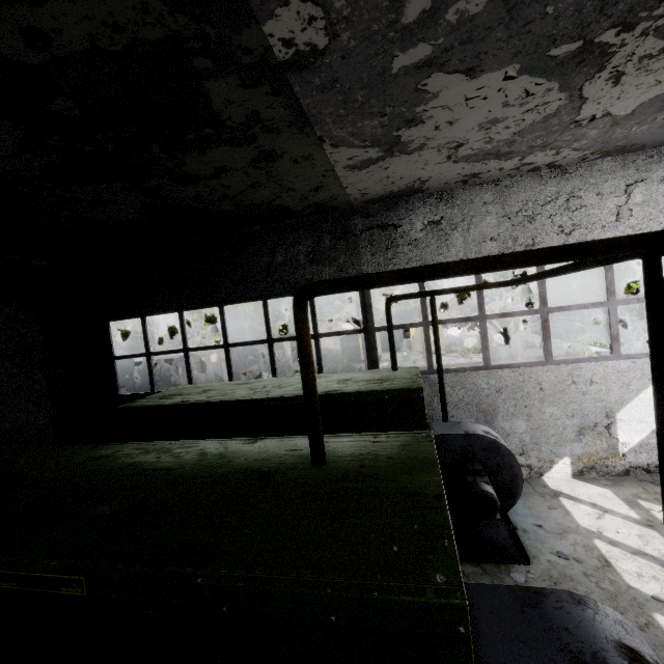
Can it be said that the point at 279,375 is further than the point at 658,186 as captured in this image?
Yes

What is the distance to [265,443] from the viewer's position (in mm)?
3561

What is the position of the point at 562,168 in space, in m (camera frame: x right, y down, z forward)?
(4.99, -3.53, 7.18)

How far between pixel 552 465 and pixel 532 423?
1.04 m

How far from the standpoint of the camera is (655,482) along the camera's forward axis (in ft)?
22.9

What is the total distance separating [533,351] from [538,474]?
20.8 meters

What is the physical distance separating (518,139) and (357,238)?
374 cm

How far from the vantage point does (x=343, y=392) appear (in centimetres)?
552

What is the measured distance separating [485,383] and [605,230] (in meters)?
4.10

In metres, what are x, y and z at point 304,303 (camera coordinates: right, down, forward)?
(-0.23, -0.24, 2.79)

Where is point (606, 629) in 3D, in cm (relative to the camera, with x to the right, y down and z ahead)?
(189, 205, 229)

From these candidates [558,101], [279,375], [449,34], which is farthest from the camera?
[279,375]

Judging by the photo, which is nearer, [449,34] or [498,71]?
[449,34]

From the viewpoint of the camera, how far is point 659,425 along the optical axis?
2.81 m

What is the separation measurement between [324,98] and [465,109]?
2058 millimetres

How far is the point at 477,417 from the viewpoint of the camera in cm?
790

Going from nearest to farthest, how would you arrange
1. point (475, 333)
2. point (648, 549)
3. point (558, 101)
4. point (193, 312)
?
point (558, 101)
point (648, 549)
point (193, 312)
point (475, 333)

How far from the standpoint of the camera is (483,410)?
7.86 metres

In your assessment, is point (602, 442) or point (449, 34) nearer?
point (449, 34)

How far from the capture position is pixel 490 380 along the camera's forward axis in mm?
7781

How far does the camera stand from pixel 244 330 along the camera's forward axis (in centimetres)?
2050

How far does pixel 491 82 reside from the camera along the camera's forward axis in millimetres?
4113

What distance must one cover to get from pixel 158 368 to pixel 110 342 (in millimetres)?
4641
